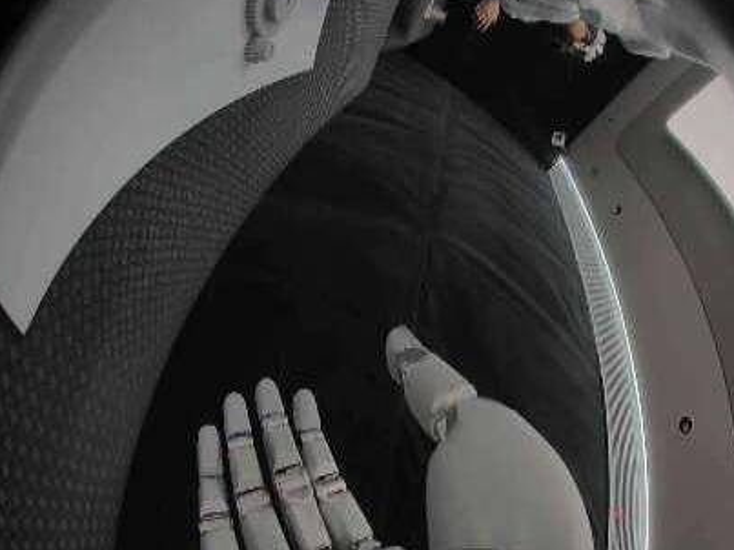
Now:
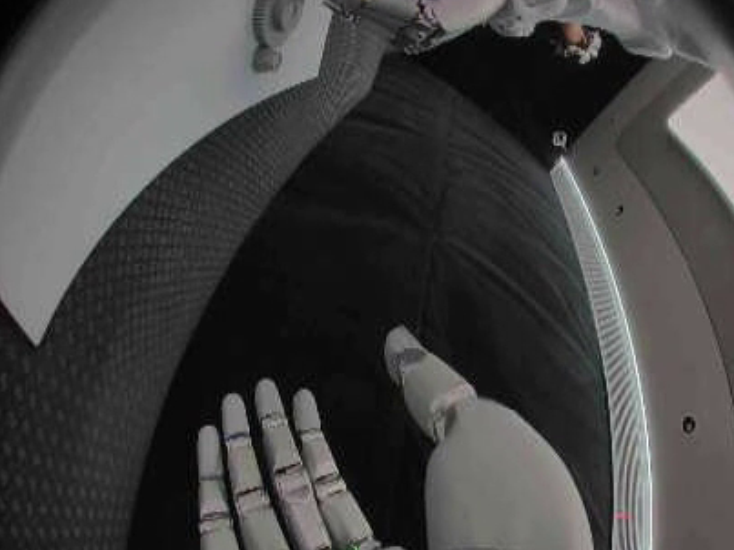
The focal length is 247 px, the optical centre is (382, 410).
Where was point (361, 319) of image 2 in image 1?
[358, 317]
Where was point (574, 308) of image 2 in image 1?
[573, 309]
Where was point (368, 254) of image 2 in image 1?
[366, 251]
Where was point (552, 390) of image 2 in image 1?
[551, 391]
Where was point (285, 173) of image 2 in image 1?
[280, 166]
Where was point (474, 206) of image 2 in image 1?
[473, 205]
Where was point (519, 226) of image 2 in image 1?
[519, 226]
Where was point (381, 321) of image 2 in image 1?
[382, 320]
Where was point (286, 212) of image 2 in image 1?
[284, 208]
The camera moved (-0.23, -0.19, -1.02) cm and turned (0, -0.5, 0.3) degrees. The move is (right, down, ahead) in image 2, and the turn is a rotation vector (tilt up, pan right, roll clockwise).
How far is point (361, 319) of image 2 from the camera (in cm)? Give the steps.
Same point in image 1: (358, 317)
Lens distortion: too large to triangulate
Depth by eye ≈ 71.1 cm
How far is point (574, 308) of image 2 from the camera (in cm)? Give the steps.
Same point in image 1: (573, 309)
Lens distortion: too large to triangulate
Depth by eye ≈ 116.9 cm
